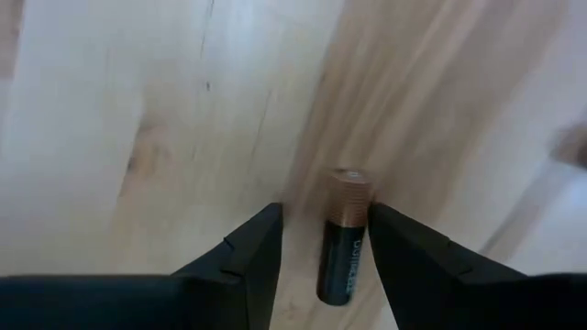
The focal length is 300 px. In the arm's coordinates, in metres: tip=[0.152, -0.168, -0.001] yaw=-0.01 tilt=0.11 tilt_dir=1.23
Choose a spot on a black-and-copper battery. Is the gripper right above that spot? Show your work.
Black-and-copper battery: at (349, 200)
Going straight down, the gripper lands at: (323, 220)
Offset right in the picture ≈ 0.009 m
Offset up in the picture ≈ 0.009 m
Picture right, in the arm's axes = (cos(yaw), sin(yaw)) = (cos(-0.01), sin(-0.01)) = (1.000, -0.010)
Picture up, in the arm's axes = (-sin(yaw), cos(yaw)) = (0.010, 1.000)
Move = offset right × picture right + offset up × picture up = 0.009 × (1.000, -0.010) + 0.009 × (0.010, 1.000) = (0.009, 0.009) m
New position = tip + move = (0.152, -0.168) + (0.009, 0.009) = (0.161, -0.159) m
Distance to move = √(0.009² + 0.009²) = 0.013 m
Lined up (within 0.02 m)? 0.013 < 0.02, so yes
